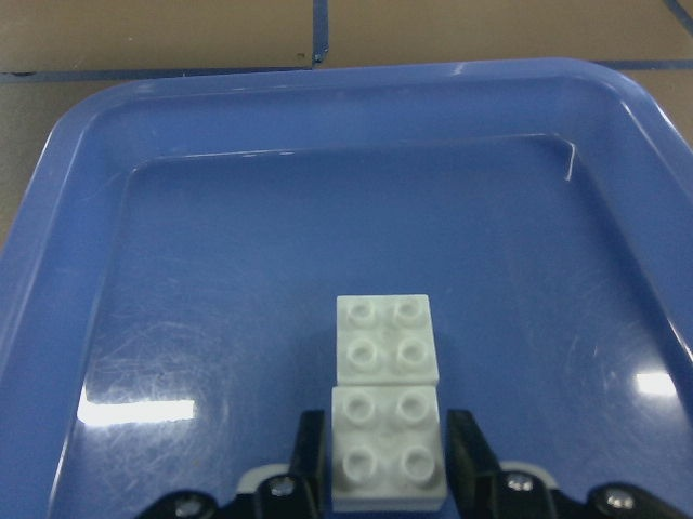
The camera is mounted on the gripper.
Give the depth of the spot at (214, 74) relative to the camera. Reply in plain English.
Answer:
Somewhere near 29.3 centimetres.
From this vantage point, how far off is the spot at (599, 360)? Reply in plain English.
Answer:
Close to 17.9 centimetres.
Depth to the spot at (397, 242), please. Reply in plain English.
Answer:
Approximately 21.3 centimetres.
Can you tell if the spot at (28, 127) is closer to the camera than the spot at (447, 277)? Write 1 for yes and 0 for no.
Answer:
0
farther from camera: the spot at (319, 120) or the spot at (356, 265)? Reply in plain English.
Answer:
I'd go with the spot at (319, 120).
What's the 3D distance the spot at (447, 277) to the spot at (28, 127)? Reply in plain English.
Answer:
About 23.3 centimetres, straight-line.
